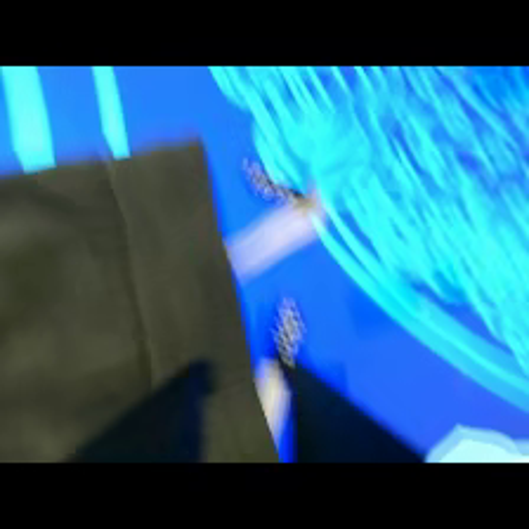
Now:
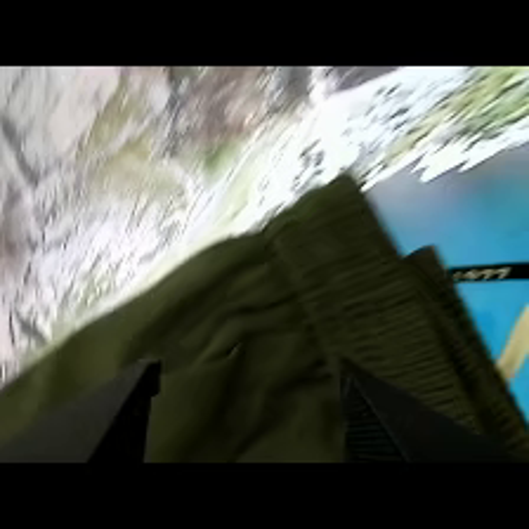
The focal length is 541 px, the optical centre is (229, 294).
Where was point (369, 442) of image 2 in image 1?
on the gripper
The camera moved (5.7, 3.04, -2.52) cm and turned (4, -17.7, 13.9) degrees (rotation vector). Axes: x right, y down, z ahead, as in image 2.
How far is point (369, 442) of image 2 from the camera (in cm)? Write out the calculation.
Match in image 1: it moves with the camera, so can't triangulate
Depth ≈ 15.9 cm
